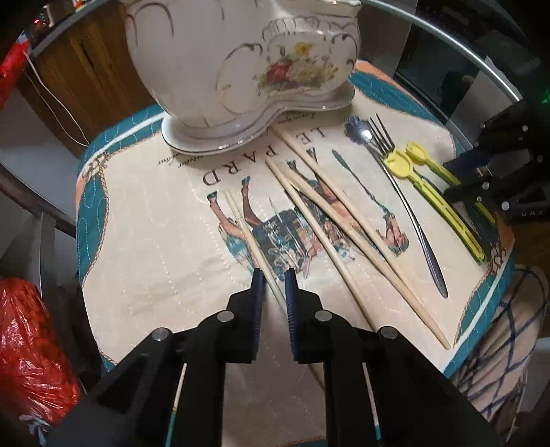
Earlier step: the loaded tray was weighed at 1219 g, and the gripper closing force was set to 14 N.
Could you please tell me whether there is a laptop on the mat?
No, there is no laptop on the mat.
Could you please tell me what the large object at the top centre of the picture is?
A white ceramic container with flowers
Report the depth value at the single chopstick at pixel <253, 241>. Report lengths in cm.
~13.7 centimeters
Distance of pixel <326, 50> relative to the single chopstick at pixel <253, 241>? Report lengths in cm.
~14.2 centimeters
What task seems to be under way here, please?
Picking up or sorting utensils
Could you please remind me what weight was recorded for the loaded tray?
The loaded tray was recorded at 1219 g.
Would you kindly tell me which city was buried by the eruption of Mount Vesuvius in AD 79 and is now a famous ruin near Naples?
Pompeii
